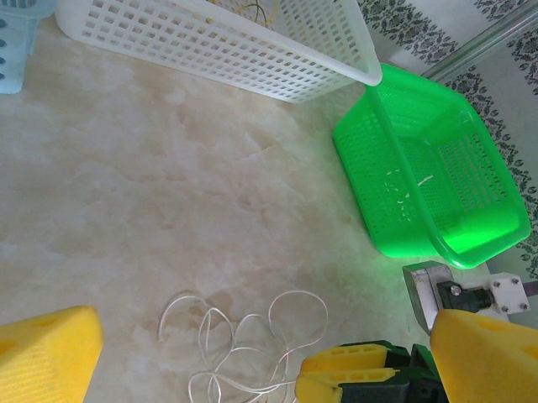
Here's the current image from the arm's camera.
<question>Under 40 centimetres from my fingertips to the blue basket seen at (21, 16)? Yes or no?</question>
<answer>Yes.</answer>
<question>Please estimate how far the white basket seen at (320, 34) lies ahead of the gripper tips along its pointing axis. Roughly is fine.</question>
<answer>16 inches.</answer>
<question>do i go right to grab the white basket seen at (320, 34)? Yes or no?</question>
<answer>Yes.</answer>
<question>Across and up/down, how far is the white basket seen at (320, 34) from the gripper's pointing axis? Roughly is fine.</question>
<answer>Right 3 inches, up 3 inches.</answer>
